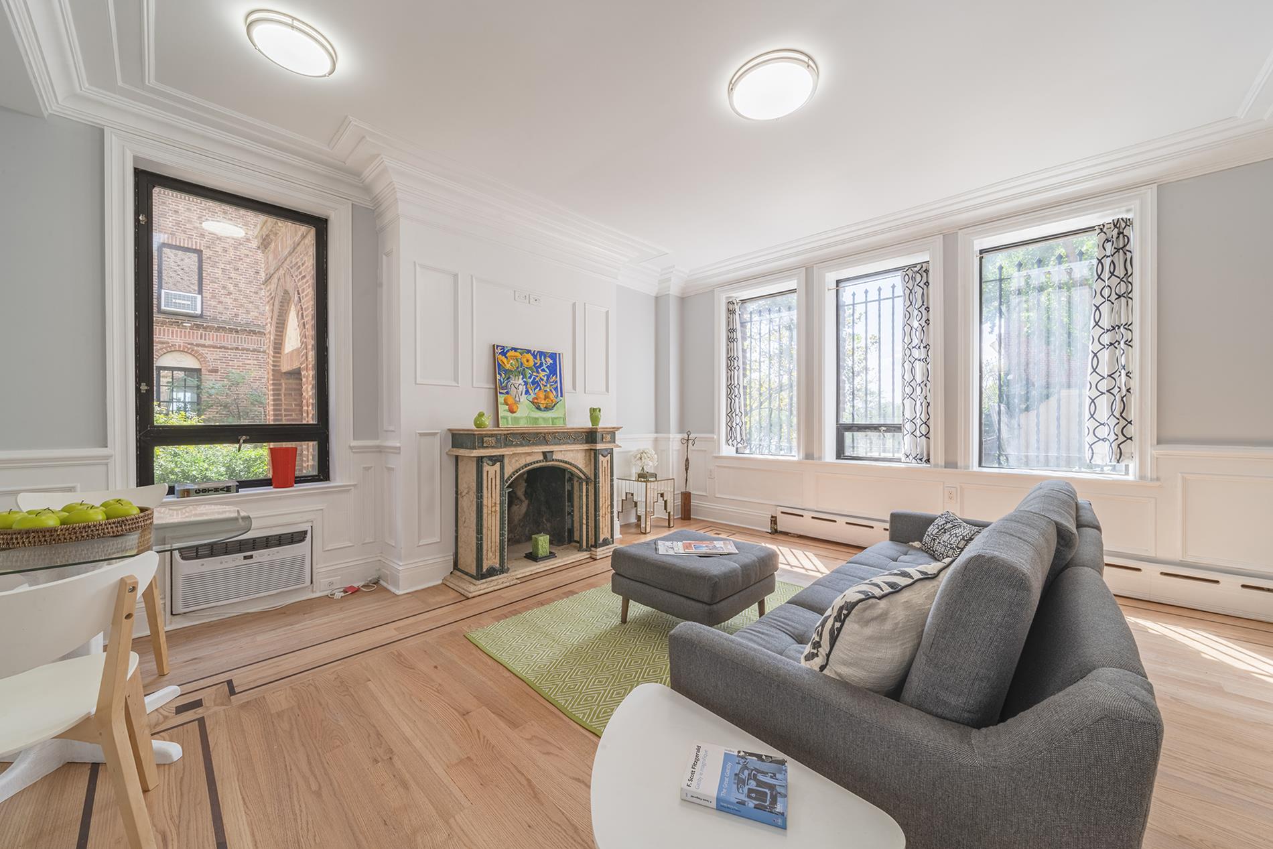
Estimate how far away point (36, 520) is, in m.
1.405
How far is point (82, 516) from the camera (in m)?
1.488
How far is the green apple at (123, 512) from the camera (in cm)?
156.8
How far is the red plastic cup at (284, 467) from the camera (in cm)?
314.3
